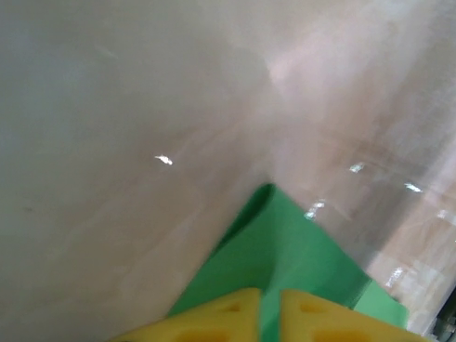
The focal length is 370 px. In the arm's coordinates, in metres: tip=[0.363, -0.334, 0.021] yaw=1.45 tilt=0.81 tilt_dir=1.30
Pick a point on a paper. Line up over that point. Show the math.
Paper: pixel (281, 243)
Where the gripper would land: (260, 298)
Gap right in the picture: about 0.006 m
Gap up in the picture: about 0.016 m
Picture right, in the arm's axes = (cos(yaw), sin(yaw)) = (cos(1.45), sin(1.45)) = (0.121, 0.993)
Picture up, in the arm's axes = (-sin(yaw), cos(yaw)) = (-0.993, 0.121)
Move = gap right * picture right + gap up * picture up = 0.006 * (0.121, 0.993) + 0.016 * (-0.993, 0.121) = (-0.015, 0.008) m
New position = tip + move = (0.363, -0.334) + (-0.015, 0.008) = (0.348, -0.326) m
Length of the move = sqrt((-0.015)^2 + 0.008^2) = 0.017 m
Already lined up (within 0.02 m)? 0.017 < 0.02, so yes
